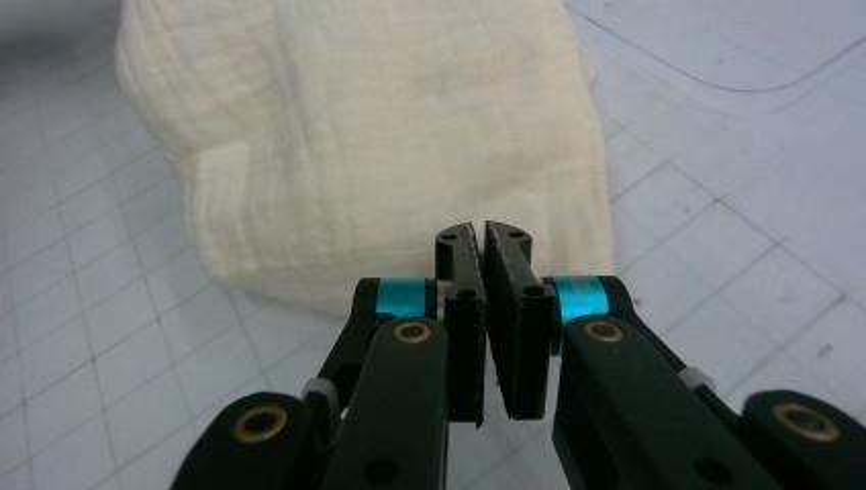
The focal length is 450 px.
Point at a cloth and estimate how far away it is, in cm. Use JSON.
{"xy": [364, 123], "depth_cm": 11.6}
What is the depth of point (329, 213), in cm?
11.4
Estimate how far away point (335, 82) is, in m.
0.12
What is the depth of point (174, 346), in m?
0.14
